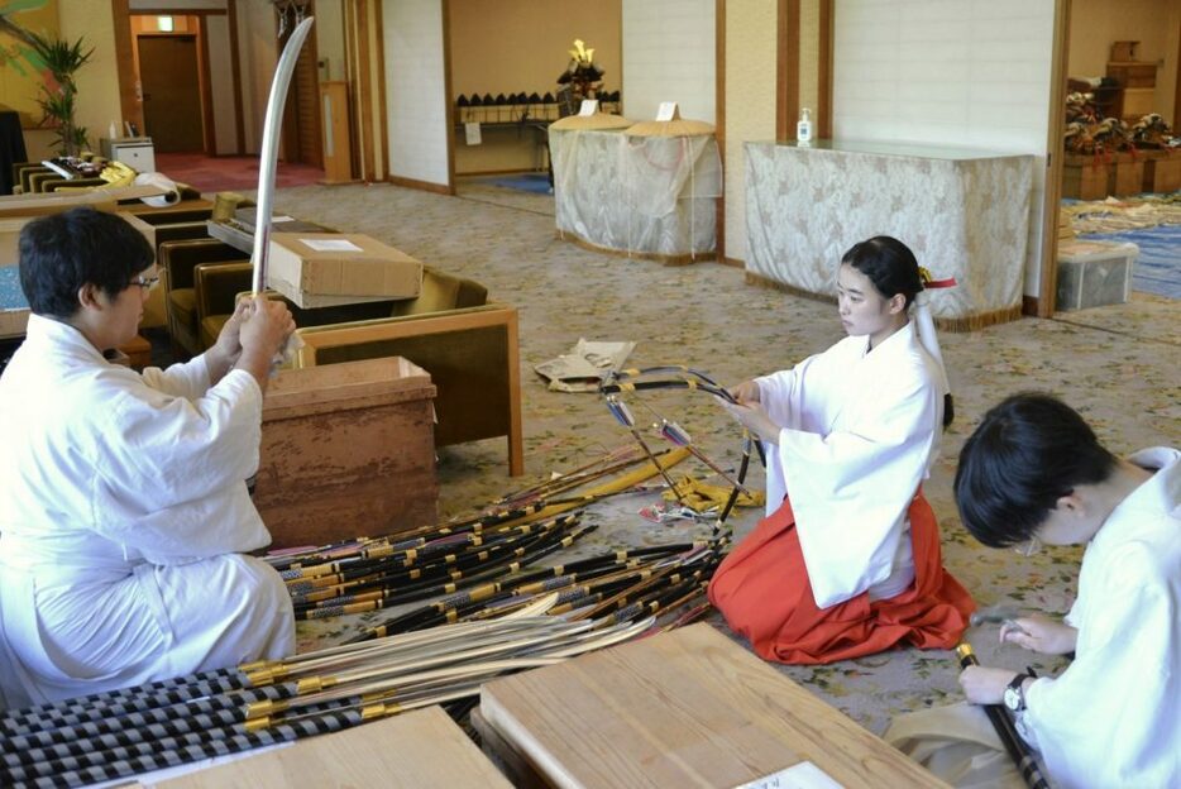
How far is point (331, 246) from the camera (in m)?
4.727
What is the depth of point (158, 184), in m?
7.467
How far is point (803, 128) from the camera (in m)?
7.645
